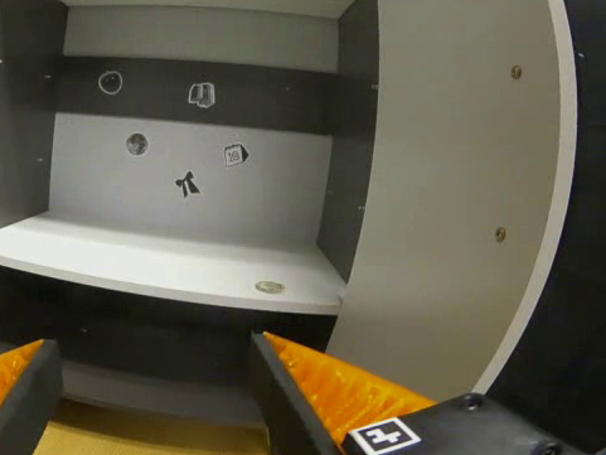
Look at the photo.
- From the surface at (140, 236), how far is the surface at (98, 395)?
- Approximately 29.6 centimetres.
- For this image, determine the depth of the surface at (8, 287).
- Roughly 49.8 centimetres from the viewpoint.
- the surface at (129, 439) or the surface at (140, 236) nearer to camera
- the surface at (129, 439)
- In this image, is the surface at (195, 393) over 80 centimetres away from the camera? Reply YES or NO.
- NO
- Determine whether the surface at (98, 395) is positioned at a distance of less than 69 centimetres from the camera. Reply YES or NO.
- YES
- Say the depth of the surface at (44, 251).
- Somewhere near 44.5 centimetres.
